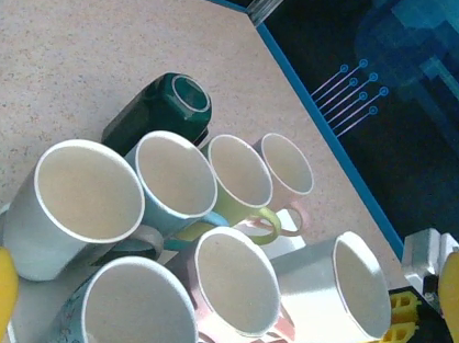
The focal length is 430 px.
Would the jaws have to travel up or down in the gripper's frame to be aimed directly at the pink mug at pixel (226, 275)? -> down
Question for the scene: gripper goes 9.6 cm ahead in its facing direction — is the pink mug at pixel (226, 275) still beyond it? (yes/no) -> yes
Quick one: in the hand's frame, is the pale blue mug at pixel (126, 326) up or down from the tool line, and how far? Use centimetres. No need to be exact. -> 20 cm down
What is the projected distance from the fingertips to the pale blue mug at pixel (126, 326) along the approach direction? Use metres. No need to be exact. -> 0.13 m
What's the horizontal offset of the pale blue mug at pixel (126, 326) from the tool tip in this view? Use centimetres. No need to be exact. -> 7 cm left
